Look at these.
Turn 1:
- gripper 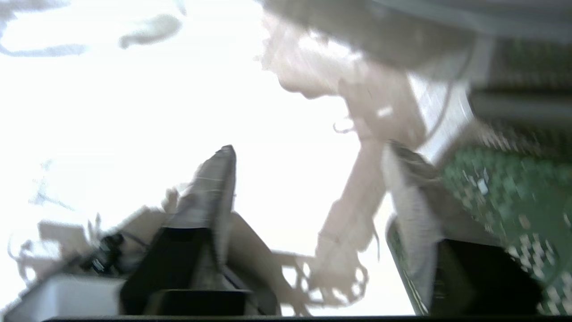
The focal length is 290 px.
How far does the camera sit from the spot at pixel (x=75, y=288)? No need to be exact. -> 409 millimeters.
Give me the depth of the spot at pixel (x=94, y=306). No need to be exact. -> 407 millimeters.
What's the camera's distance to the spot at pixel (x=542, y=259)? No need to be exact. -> 339 millimeters.
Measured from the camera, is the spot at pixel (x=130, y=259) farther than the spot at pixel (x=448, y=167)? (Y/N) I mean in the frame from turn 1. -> N.
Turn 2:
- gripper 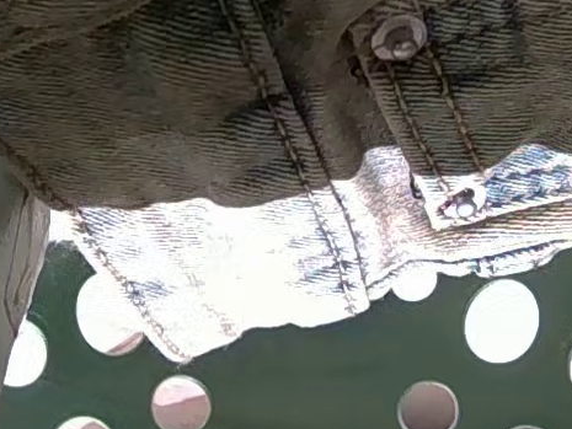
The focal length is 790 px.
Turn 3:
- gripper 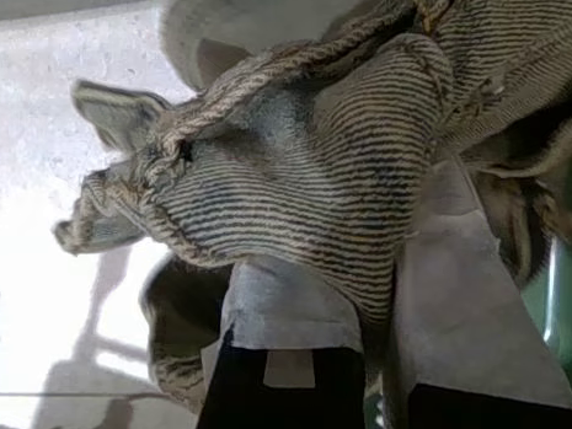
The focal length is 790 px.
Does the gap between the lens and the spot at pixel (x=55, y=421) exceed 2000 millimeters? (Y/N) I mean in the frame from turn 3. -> N.
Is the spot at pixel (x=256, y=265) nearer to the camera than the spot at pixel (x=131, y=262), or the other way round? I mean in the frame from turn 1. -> The spot at pixel (x=131, y=262).
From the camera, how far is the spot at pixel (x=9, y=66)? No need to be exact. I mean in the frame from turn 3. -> 775 millimeters.
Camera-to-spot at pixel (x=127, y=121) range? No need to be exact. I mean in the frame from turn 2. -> 114 millimeters.
